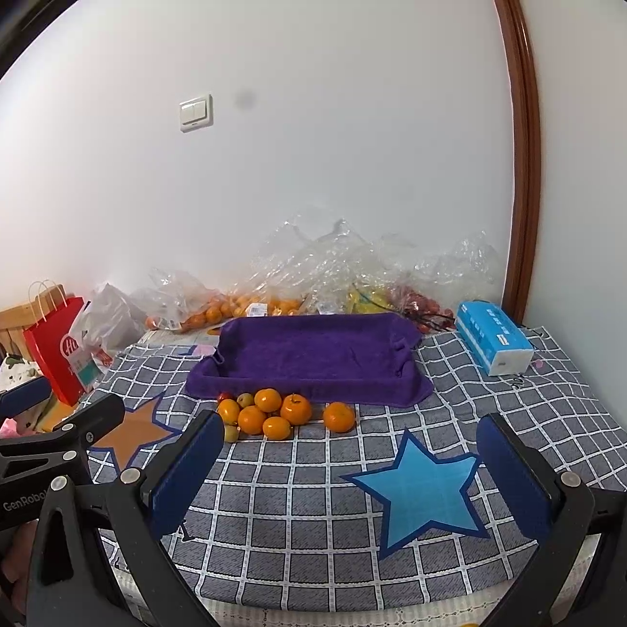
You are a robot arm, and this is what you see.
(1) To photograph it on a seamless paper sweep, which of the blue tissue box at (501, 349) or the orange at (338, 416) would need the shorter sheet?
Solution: The orange
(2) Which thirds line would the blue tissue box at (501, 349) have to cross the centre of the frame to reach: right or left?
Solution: Left
